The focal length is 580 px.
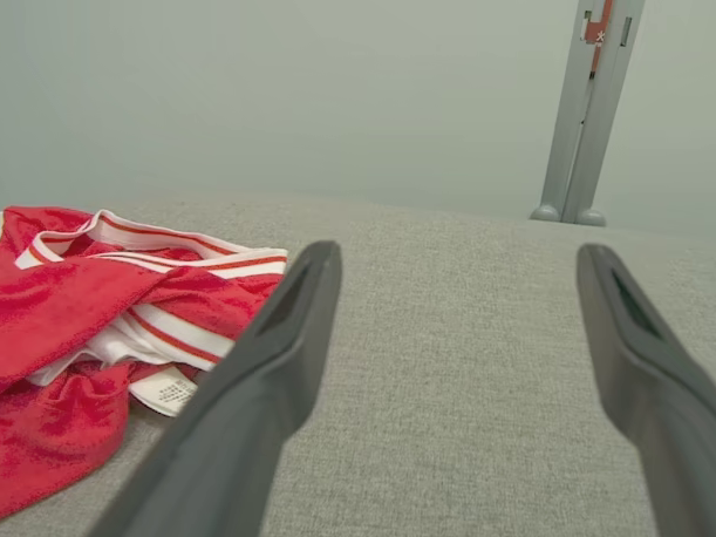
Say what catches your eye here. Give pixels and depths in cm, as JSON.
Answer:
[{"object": "post", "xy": [584, 58], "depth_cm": 65.5}]

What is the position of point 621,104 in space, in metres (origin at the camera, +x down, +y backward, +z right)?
(-0.209, -0.679, 0.336)

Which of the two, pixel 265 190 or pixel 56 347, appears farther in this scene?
pixel 265 190

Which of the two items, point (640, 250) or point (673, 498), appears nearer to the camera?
point (673, 498)

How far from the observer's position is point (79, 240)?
38.6 centimetres

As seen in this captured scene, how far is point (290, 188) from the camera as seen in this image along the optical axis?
0.809 meters

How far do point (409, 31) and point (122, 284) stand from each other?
526mm

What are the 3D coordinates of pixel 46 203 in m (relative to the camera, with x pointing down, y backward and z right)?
(-0.095, -0.880, -0.443)

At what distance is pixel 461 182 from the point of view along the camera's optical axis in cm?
76.8

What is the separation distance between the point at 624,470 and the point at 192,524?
22.8cm

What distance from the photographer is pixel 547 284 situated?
0.359 metres

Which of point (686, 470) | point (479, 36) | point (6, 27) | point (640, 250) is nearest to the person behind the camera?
point (686, 470)

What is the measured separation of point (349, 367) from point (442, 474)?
76 mm

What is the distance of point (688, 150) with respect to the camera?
693mm

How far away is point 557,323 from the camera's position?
1.066 feet

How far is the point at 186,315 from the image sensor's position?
0.893 feet

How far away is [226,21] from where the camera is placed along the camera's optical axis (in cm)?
70.4
